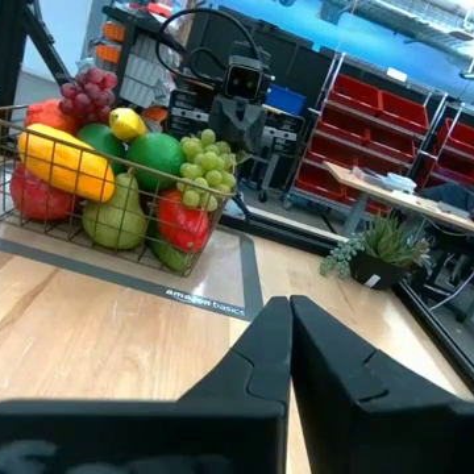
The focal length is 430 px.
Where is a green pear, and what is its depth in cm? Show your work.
Position in the image: (113, 217)
Edge pixels: (94, 240), (139, 200)
Size in the image = sqrt((139 - 94)**2 + (240 - 200)**2) = 60 px
Real size ~ 7.1 cm
Distance = focal length * real size / size in the image = 430 * 7.1 / 60 = 50.9 cm
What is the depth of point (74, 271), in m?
0.449
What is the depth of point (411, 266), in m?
0.708
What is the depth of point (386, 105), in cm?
434.7
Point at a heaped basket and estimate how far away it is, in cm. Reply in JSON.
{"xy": [157, 236], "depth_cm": 53.4}
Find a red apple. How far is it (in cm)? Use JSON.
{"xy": [42, 202], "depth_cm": 48.8}
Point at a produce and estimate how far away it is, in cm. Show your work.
Position in the image: (42, 153)
Edge pixels: (18, 137), (114, 188)
Size in the image = sqrt((114 - 18)**2 + (188 - 137)**2) = 109 px
Real size ~ 11.3 cm
Distance = focal length * real size / size in the image = 430 * 11.3 / 109 = 44.6 cm
